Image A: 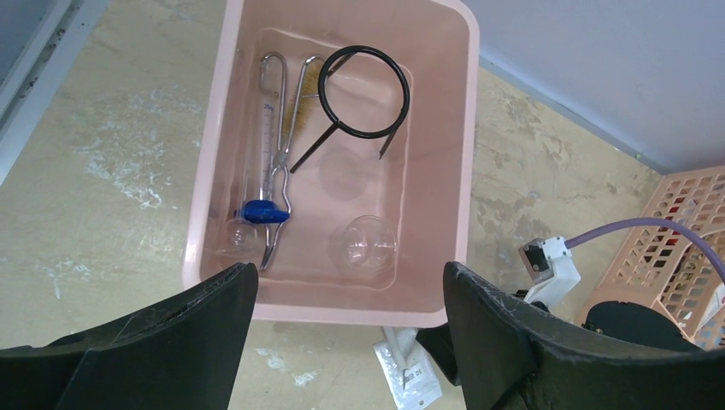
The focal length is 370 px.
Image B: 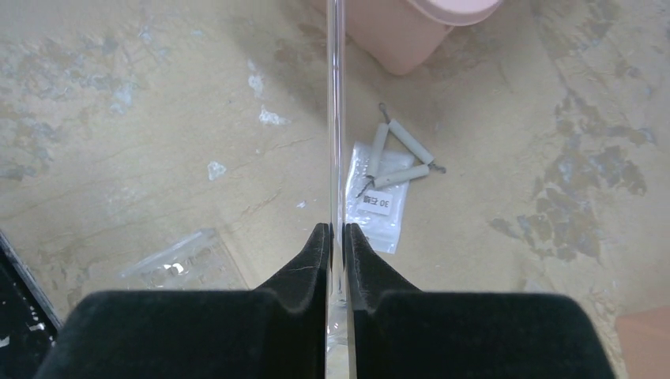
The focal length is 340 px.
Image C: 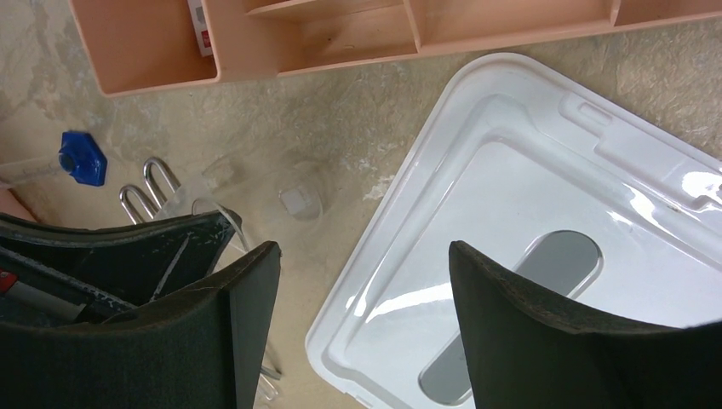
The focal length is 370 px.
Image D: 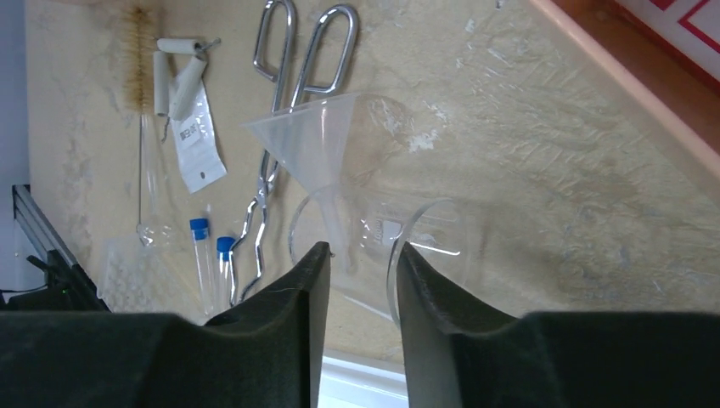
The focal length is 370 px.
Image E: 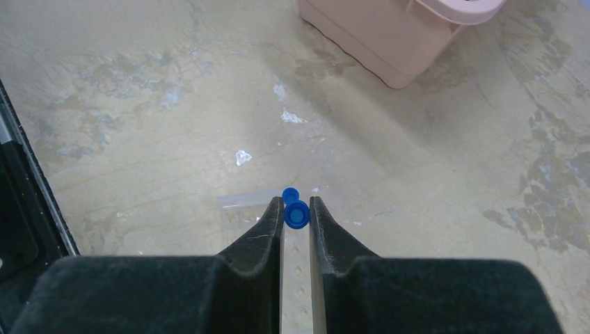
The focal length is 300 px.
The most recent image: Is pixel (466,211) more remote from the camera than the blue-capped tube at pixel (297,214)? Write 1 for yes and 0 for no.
1

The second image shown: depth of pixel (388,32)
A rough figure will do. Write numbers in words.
twenty-six centimetres

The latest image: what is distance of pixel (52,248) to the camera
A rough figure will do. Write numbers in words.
twenty-eight centimetres

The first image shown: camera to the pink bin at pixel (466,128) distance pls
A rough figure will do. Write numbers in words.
thirty-two centimetres

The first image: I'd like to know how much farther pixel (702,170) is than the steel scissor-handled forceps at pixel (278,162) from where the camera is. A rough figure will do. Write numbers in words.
seventeen centimetres

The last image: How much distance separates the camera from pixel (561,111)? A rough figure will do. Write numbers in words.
thirty-seven centimetres

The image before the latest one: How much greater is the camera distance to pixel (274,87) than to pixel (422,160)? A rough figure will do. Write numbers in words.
five centimetres

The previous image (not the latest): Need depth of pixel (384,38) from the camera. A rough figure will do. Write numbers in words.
nineteen centimetres

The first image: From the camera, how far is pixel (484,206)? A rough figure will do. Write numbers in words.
forty-nine centimetres

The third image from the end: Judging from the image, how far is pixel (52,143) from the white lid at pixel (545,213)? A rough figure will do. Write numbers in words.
forty-five centimetres

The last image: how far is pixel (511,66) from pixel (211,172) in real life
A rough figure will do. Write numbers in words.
thirty-nine centimetres

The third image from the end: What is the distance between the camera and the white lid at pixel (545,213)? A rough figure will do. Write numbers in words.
twenty centimetres

